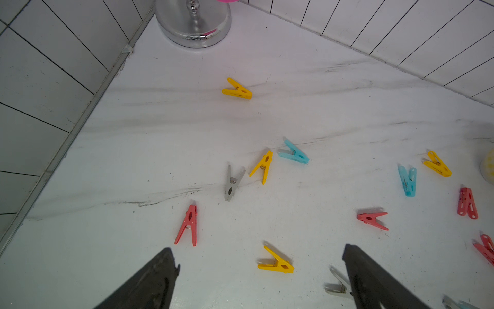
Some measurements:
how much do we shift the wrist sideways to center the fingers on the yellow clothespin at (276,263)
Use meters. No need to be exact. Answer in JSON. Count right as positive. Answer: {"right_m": 0.04}
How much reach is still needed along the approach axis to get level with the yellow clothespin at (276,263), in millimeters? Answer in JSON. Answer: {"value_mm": 106}
